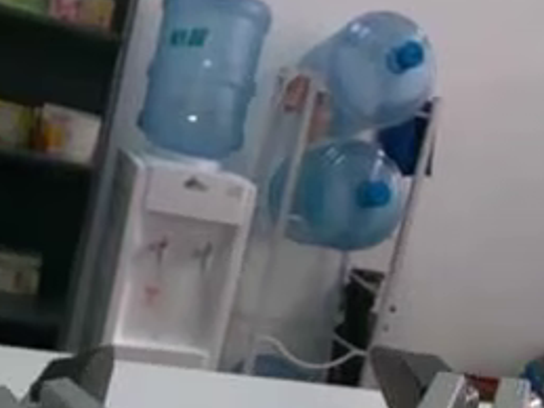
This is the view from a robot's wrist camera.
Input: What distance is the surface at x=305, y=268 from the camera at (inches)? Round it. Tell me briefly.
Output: The depth of the surface at x=305, y=268 is 83 in.
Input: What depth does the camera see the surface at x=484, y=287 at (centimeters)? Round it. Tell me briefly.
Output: The distance from the camera to the surface at x=484, y=287 is 232 cm.
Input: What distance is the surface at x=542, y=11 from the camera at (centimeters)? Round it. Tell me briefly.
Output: Seen from the camera, the surface at x=542, y=11 lies at a depth of 216 cm.
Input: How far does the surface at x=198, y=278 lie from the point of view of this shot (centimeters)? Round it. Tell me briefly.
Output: The z-distance from the camera to the surface at x=198, y=278 is 162 cm.
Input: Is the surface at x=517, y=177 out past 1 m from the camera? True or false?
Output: True.
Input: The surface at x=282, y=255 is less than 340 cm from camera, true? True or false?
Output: True.
